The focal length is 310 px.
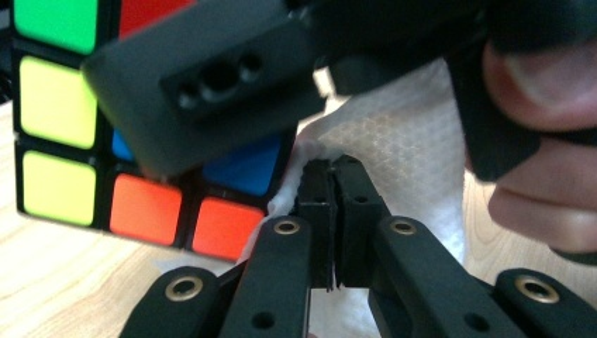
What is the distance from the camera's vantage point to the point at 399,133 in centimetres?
11.5

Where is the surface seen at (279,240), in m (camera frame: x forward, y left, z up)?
(0.080, 0.005, -0.019)

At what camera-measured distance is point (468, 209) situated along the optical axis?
218 millimetres

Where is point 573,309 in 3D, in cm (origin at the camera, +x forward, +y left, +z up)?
(6.0, -5.5, -2.8)

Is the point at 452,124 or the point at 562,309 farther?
the point at 452,124

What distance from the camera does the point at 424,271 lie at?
0.068 meters

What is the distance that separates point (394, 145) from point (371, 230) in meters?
0.040

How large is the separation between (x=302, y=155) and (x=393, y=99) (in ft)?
0.140

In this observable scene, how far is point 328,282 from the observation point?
0.094m

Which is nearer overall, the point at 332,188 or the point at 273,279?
the point at 273,279

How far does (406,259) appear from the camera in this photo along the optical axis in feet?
0.233

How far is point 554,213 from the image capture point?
0.254 ft

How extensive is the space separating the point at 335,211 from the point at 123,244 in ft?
0.566

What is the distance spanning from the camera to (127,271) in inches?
7.52

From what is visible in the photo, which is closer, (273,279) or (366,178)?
(273,279)

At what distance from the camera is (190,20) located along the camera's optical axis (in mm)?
37

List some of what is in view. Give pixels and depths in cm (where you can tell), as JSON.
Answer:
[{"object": "white tissue", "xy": [401, 141], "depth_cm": 11.5}, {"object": "cube", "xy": [64, 175]}]

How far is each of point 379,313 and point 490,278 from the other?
137mm
